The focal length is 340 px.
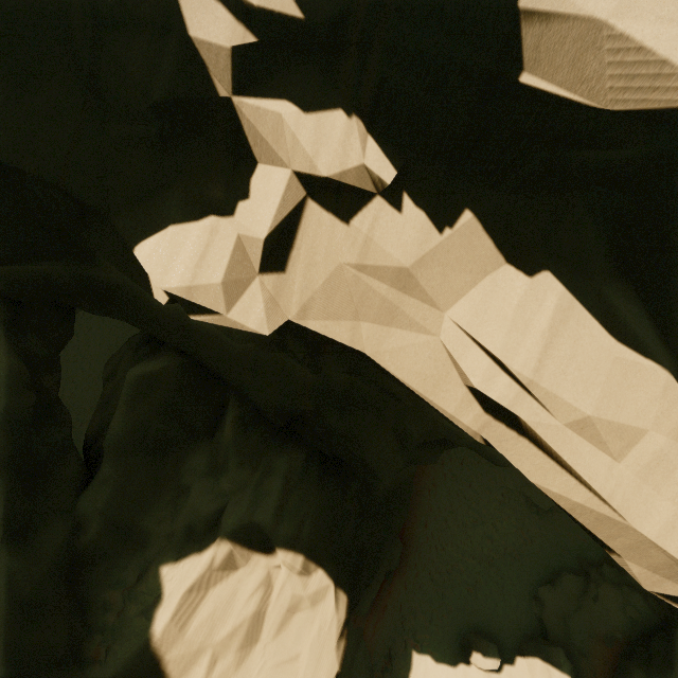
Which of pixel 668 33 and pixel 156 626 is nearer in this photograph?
pixel 668 33

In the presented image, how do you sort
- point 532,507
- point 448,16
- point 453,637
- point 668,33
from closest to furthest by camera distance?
point 668,33, point 448,16, point 453,637, point 532,507

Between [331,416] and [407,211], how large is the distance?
22.0 feet

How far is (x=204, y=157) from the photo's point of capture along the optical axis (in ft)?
15.0

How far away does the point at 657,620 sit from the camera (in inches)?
605

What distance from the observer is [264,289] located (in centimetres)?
477

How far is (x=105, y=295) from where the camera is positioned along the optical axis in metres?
8.80

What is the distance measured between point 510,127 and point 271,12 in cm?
283

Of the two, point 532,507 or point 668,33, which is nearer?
point 668,33

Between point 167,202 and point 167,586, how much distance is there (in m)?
9.65

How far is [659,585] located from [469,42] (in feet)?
24.3

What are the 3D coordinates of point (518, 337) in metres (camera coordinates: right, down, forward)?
(2.34, -0.02, 4.42)

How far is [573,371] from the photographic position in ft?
14.2

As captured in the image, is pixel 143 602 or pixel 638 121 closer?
pixel 638 121

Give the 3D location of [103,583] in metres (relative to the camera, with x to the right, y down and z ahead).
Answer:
(-6.08, 6.30, 8.74)

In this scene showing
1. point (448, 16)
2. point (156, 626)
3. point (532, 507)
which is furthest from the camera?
point (532, 507)

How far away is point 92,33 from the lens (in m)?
4.33

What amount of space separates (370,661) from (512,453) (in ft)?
48.5

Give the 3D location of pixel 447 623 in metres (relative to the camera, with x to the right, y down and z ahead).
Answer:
(4.84, 12.68, 15.11)

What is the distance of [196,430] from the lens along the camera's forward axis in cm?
1016

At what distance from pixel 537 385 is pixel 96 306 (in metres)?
10.3

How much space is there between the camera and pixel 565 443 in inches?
176

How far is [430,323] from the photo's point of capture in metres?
4.75
